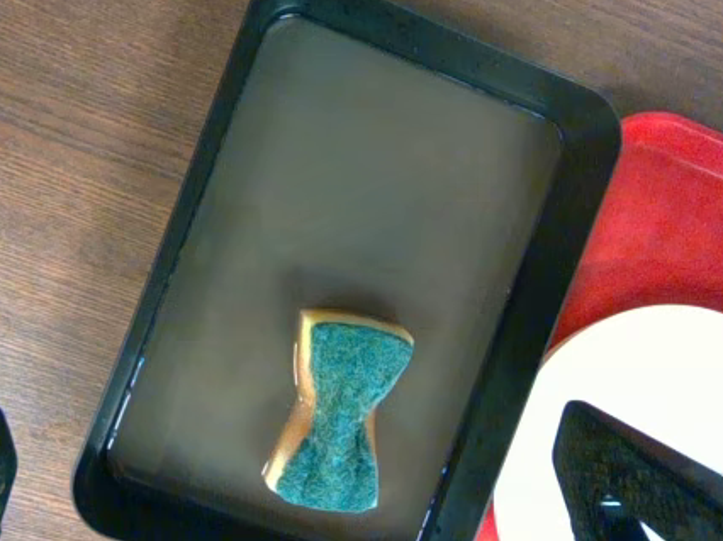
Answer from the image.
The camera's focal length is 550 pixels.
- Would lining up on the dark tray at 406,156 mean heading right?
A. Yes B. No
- A.
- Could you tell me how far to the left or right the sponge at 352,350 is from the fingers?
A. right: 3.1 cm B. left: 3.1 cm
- A.
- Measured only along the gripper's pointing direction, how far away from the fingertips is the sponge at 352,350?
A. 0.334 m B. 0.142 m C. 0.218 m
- B.
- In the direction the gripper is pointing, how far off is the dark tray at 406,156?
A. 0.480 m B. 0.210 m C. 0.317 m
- B.
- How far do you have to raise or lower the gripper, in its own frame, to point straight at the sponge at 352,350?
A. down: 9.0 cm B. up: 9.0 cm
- A.
